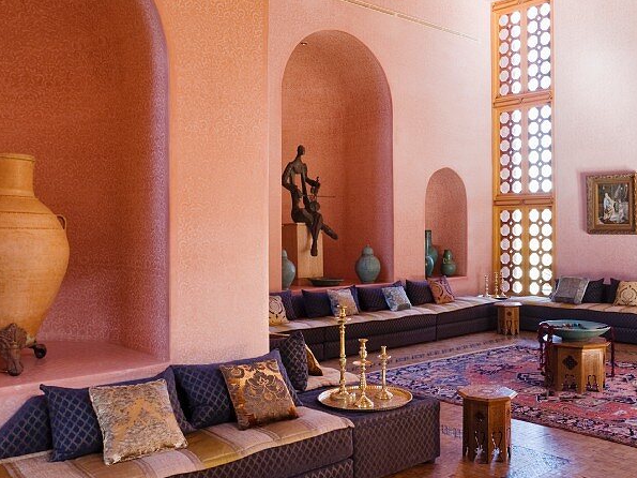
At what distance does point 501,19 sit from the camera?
13.3 metres

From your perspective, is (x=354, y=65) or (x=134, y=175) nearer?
(x=134, y=175)

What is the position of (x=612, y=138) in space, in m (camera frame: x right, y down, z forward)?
(5.02, -1.70, 11.37)

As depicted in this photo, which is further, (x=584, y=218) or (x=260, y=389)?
(x=584, y=218)

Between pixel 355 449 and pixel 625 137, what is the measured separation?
850 cm

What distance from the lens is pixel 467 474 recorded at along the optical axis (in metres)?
5.24

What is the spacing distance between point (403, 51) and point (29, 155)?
7637 mm

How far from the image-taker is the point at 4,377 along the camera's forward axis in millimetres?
4985

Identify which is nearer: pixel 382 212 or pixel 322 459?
pixel 322 459

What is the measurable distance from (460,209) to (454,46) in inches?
120

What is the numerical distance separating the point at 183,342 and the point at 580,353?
14.2 feet

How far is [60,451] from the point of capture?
4.34m

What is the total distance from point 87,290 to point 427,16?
817cm

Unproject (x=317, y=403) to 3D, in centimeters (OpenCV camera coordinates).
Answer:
(0, 126, 540)

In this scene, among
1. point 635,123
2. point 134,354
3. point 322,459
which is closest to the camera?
point 322,459

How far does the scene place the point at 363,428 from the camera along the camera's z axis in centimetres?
503

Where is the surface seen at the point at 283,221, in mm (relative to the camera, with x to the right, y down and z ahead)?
(-567, -299, 11623)

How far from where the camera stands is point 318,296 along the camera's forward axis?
1006 cm

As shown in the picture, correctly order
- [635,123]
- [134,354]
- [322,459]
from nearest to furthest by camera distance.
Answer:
[322,459] → [134,354] → [635,123]

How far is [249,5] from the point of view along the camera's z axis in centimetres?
575

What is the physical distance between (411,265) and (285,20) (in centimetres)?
457

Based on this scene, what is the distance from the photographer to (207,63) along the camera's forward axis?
551cm

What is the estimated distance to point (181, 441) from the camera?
446 centimetres
